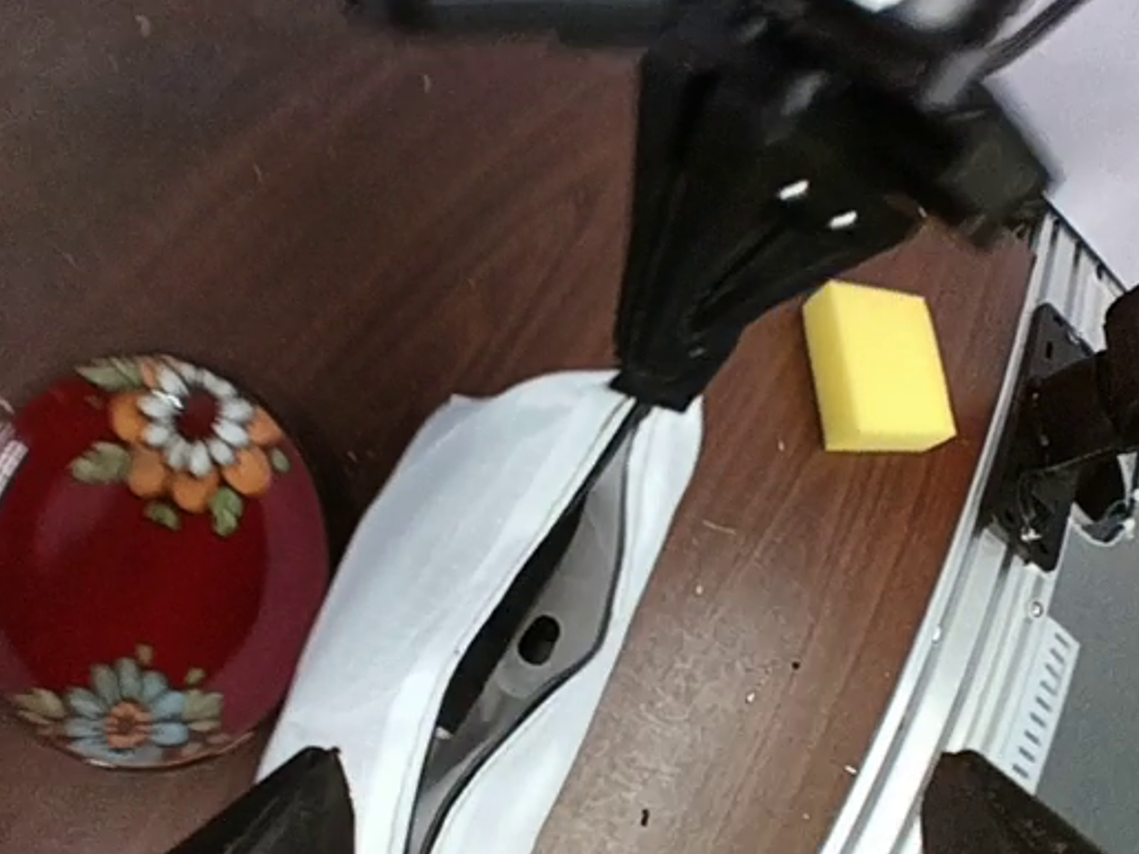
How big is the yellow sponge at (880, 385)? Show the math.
Real size ≈ 8.8 cm
Edges: (863, 285), (892, 451)
Size in pixels = √((892 - 863)² + (451 - 285)²) = 169 px
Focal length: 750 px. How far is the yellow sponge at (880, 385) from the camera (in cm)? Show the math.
Distance = focal length · real size / size in pixels = 750 · 8.8 / 169 = 39.1 cm
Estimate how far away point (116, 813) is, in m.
0.20
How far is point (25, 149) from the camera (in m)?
0.25
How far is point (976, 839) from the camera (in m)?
0.08
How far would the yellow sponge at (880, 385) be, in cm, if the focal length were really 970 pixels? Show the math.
Distance = focal length · real size / size in pixels = 970 · 8.8 / 169 = 50.5 cm
